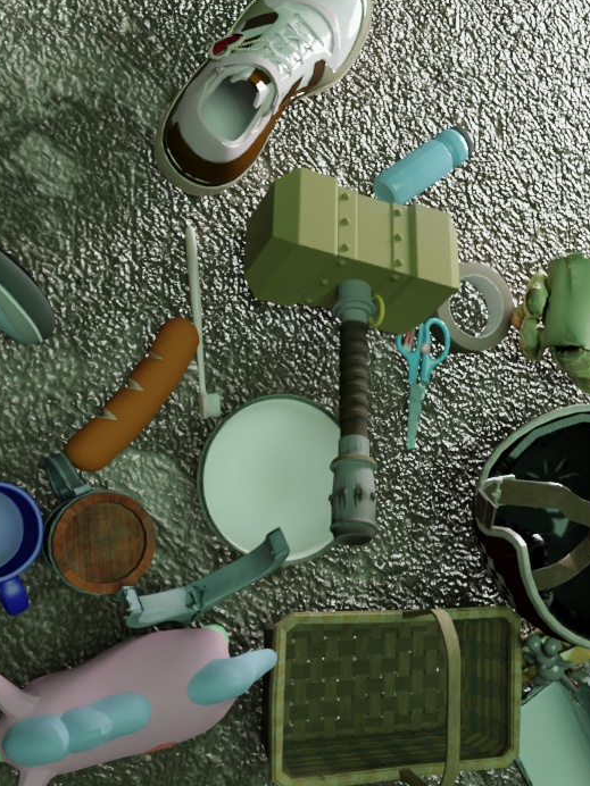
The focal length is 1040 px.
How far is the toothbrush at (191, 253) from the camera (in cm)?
97.0
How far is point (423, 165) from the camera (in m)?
1.067
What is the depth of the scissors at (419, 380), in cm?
106.1
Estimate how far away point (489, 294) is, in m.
1.084
